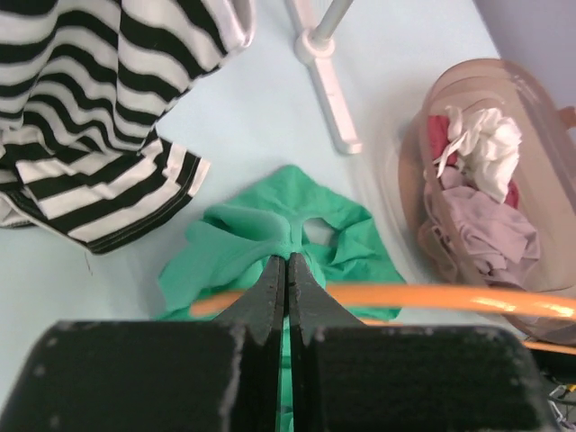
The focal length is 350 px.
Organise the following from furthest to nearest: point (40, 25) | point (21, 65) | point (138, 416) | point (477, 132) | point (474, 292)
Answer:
1. point (477, 132)
2. point (21, 65)
3. point (40, 25)
4. point (474, 292)
5. point (138, 416)

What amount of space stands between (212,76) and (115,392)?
50.6 cm

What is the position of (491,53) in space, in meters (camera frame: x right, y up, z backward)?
(0.437, 0.360, -0.757)

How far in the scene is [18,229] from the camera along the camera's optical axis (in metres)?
0.351

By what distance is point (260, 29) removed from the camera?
0.535m

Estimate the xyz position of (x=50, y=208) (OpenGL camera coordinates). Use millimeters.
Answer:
(-233, 10, -338)

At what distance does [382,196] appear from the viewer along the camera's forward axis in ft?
1.768

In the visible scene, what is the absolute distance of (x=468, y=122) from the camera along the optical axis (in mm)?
544

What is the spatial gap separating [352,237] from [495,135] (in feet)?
0.884

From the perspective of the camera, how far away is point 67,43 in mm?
239

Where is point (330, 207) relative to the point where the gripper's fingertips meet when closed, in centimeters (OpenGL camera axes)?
(5.5, 3.3, -32.4)

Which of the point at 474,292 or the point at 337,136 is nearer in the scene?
the point at 474,292

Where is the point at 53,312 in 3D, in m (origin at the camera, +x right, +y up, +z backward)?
(-0.236, -0.093, -0.345)

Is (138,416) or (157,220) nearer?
(138,416)

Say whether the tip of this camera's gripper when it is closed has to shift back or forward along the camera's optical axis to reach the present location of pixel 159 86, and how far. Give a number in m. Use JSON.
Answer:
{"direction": "forward", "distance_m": 0.082}

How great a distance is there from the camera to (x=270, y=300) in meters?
0.092

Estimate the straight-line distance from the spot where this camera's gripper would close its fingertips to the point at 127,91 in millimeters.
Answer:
174

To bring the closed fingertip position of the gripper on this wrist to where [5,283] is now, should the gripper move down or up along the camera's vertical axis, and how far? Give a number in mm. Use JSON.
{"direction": "down", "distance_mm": 44}

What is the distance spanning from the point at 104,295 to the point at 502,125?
0.576 m

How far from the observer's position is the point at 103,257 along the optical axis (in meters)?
0.374

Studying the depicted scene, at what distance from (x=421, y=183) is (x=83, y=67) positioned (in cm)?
42.5

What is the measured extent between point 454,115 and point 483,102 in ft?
0.297

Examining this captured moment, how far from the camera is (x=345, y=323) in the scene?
76mm

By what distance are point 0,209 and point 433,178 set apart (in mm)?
462

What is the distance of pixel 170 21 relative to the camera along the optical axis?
0.606 ft

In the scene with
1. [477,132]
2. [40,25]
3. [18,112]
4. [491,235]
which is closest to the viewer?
[40,25]

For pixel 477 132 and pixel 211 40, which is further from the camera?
pixel 477 132
